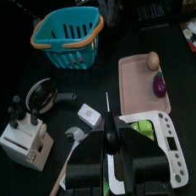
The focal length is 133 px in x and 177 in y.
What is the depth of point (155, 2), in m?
0.719
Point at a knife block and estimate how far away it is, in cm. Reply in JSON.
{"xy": [22, 139], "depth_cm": 29.0}
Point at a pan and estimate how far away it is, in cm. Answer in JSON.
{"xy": [44, 95], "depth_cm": 44.9}
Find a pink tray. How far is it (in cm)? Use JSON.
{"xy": [132, 96], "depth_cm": 43.9}
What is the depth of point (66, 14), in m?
0.585
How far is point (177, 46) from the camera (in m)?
0.520
